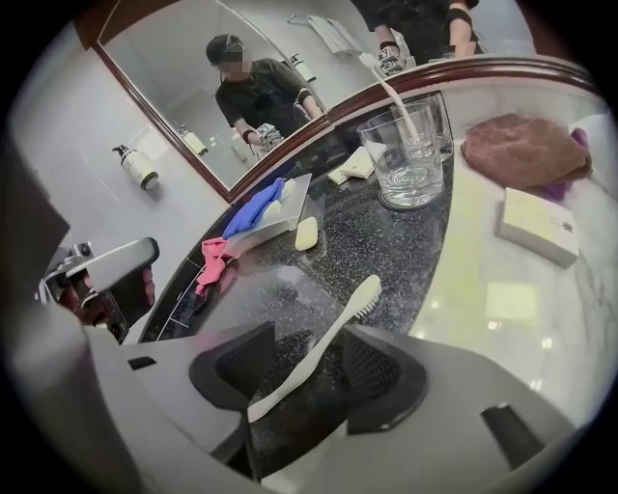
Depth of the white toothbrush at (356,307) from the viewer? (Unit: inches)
About 3.9 inches.

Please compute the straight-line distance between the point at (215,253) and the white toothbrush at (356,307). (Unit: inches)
Straight line: 15.3 inches.

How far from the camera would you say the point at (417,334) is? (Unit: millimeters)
It's roughly 75 millimeters from the lens.

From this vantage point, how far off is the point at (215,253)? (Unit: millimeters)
Maybe 355 millimeters.

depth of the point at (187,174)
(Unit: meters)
I'd say 0.339 meters.

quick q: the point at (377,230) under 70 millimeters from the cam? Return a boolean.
False

